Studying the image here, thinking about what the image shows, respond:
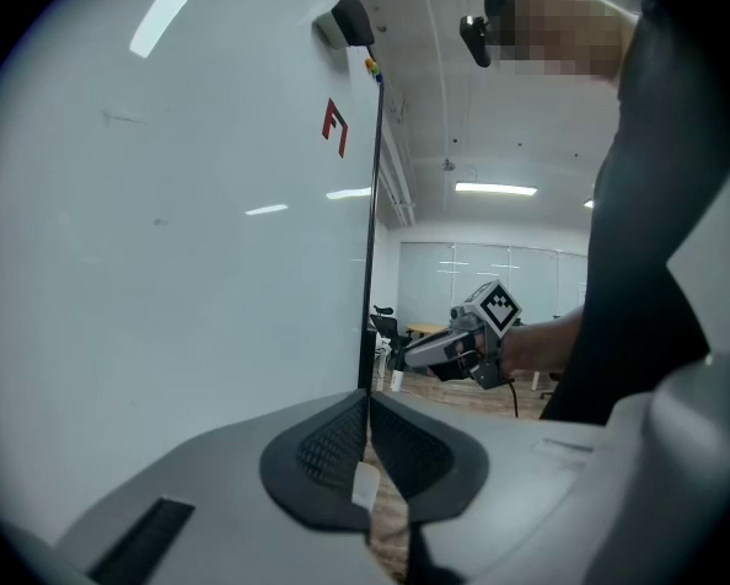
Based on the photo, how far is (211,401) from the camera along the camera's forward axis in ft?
0.244

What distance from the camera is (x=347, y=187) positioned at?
0.212 m

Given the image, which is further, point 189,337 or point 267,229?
point 267,229

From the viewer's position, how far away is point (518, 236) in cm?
289.8

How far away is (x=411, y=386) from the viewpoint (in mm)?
2324

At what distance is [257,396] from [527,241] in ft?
14.139

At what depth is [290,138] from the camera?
11.4cm

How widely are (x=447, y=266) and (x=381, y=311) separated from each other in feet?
5.085

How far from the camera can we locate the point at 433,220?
3.395m

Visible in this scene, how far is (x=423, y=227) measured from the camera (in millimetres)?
3455

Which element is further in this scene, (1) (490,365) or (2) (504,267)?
(2) (504,267)

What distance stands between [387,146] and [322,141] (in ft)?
6.766

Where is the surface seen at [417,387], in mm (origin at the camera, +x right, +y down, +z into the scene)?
(711, 1283, 2284)

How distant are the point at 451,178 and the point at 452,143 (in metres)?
0.598

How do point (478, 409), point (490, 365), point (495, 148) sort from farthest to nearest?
point (495, 148) > point (478, 409) > point (490, 365)

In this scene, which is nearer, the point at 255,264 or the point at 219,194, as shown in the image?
the point at 219,194

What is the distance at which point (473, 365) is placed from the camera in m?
0.263

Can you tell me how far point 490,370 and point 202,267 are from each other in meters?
0.359

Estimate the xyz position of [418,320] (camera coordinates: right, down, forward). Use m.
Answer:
(1.019, 0.523, 3.433)

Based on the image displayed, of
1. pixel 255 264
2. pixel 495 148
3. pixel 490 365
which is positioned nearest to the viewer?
pixel 255 264

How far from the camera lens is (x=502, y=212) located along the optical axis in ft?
9.755

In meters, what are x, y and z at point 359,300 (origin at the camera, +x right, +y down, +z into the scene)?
(-0.008, 0.012, 0.282)
